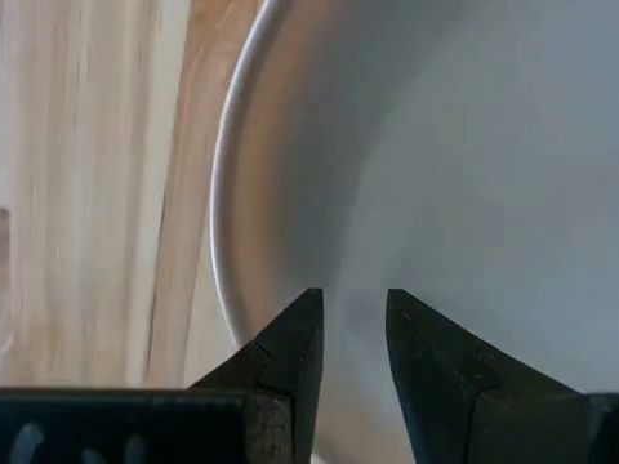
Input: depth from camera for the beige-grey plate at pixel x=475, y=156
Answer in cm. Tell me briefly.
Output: 10.7 centimetres or so.
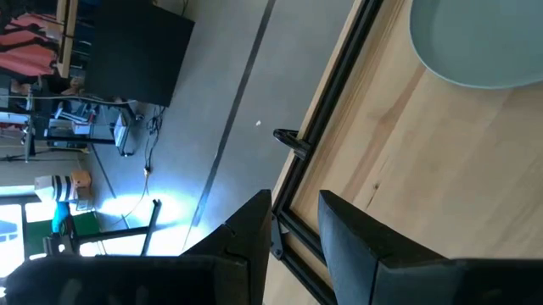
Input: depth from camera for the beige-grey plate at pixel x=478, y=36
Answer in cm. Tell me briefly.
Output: 29.4 centimetres or so.
